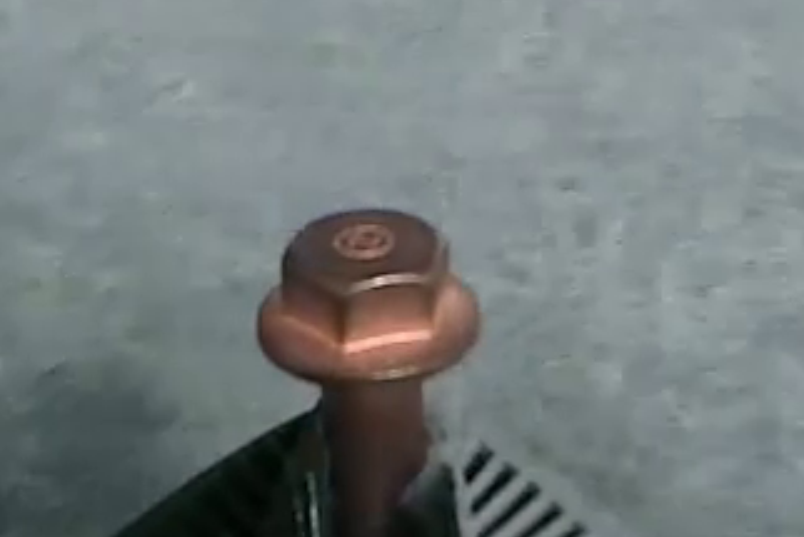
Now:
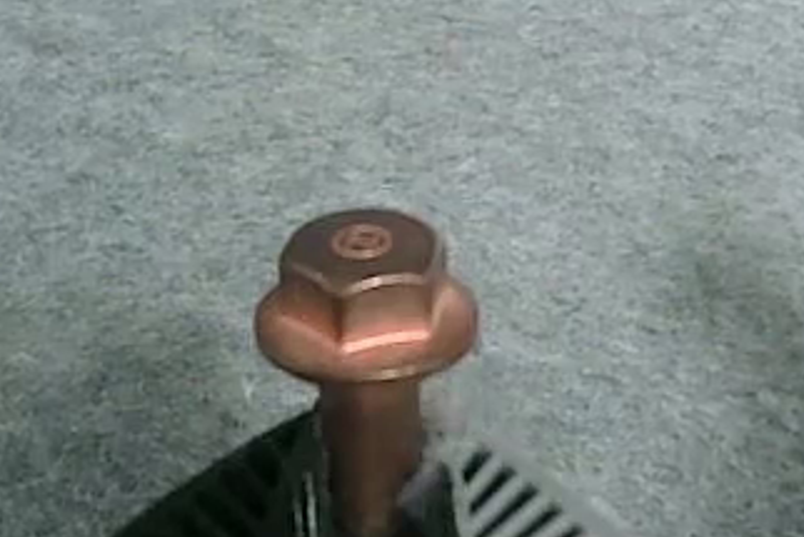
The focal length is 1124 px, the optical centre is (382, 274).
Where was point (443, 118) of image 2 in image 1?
[156, 47]
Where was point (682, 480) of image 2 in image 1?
hidden
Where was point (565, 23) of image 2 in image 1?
out of view
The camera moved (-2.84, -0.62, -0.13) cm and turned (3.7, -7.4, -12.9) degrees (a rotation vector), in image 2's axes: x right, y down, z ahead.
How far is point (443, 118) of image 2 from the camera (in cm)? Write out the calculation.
In image 1: (156, 47)
Lens distortion: small
Without the rotation = (156, 47) rotated by (-3.7, 7.4, 12.9) degrees = (351, 97)
Shift in x = 351 - 443 = -92 px
Pixels from centre = 351 - 382 = -31 px
Depth = (focal length * move right - pixels from centre * move ahead) / shift = (1124 * (-2.84) - (-31) * (-0.13)) / (-92) = (-3192.16 - 4.03) / (-92) = -3196.19 / (-92) = 34.7 cm
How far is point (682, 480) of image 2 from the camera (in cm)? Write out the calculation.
In image 1: hidden, so can't triangulate
Depth by eye ≈ 26.1 cm
